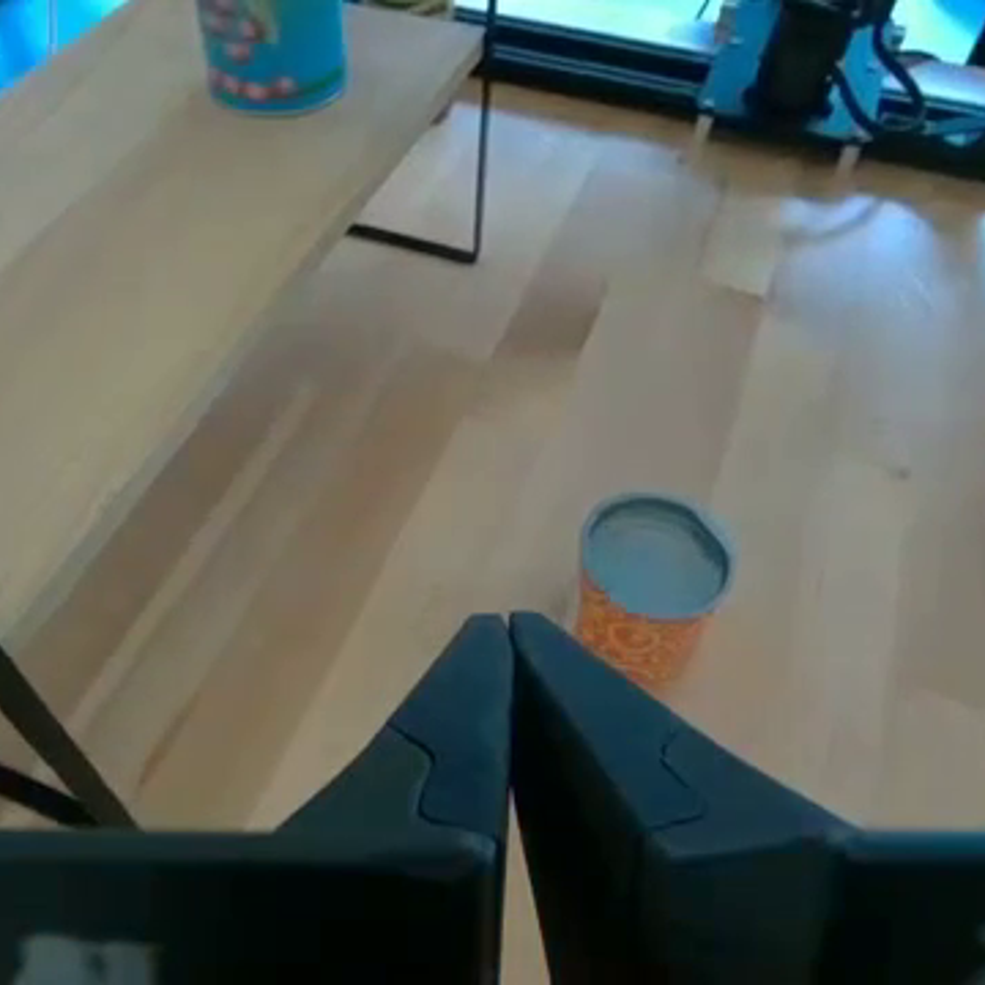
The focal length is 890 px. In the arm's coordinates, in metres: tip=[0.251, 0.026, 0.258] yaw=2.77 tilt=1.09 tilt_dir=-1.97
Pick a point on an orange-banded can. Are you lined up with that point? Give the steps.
Orange-banded can: pixel (655, 551)
Going straight down, the gripper lands: below the image
Error right in the image ≈ 0.104 m
Error up in the image ≈ 0.180 m
Image right, in the arm's axes = (cos(yaw), sin(yaw)) = (cos(2.77), sin(2.77)) = (-0.932, 0.363)
Image up, in the arm's axes = (-sin(yaw), cos(yaw)) = (-0.363, -0.932)
Move = error right · image right + error up · image up = 0.104 · (-0.932, 0.363) + 0.180 · (-0.363, -0.932) = (-0.162, -0.130) m
Target = tip + move = (0.251, 0.026) + (-0.162, -0.130) = (0.089, -0.104) m
Distance to move = √((-0.162)² + (-0.130)²) = 0.208 m
Lined up (within 0.02 m)? 0.208 ≥ 0.02, so no
